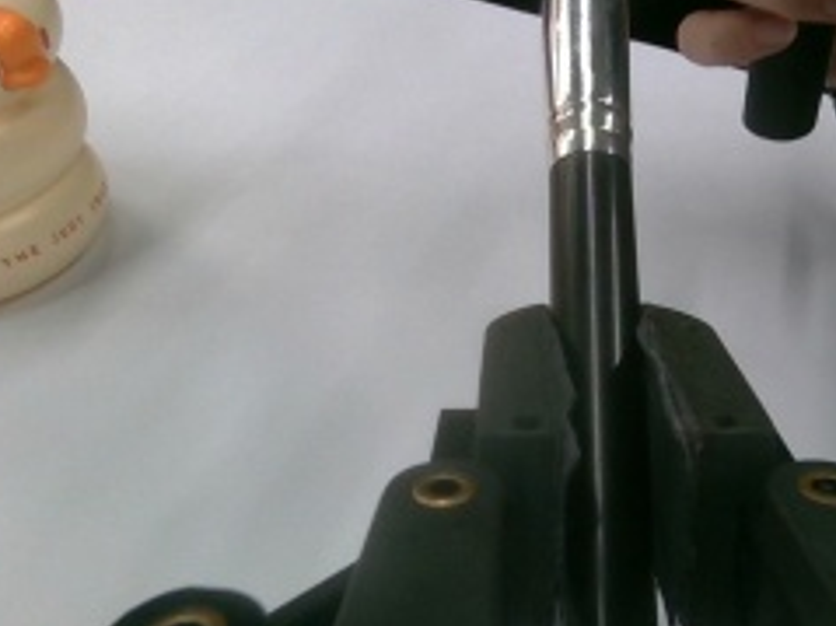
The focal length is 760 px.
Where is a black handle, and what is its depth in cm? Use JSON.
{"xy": [785, 75], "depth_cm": 23.9}
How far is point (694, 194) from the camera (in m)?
0.38
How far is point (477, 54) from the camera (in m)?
0.45
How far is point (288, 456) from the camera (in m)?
0.23
